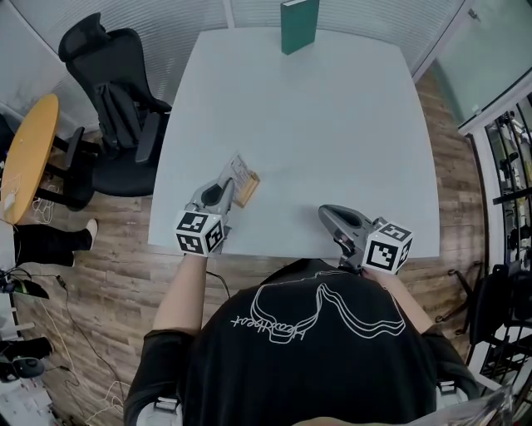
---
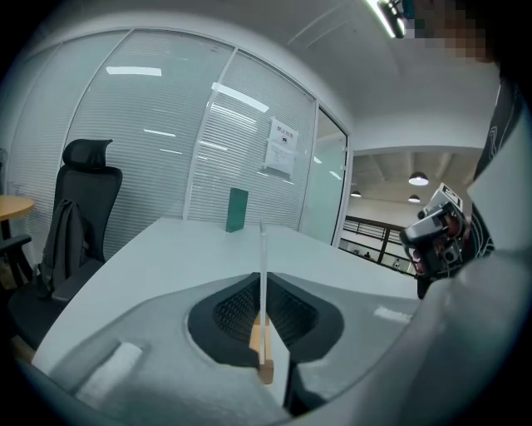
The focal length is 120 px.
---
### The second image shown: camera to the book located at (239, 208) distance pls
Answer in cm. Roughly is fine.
76

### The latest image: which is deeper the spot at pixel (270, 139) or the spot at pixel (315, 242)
spot at pixel (270, 139)

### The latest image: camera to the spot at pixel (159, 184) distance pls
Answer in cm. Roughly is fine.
67

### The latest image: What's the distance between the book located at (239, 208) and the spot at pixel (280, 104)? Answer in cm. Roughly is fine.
111

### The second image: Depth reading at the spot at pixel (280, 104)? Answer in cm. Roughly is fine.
102

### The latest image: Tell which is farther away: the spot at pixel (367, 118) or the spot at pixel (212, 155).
spot at pixel (367, 118)

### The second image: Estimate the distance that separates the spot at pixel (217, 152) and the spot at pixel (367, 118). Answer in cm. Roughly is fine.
268

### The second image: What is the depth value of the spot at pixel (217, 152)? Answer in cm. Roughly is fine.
83

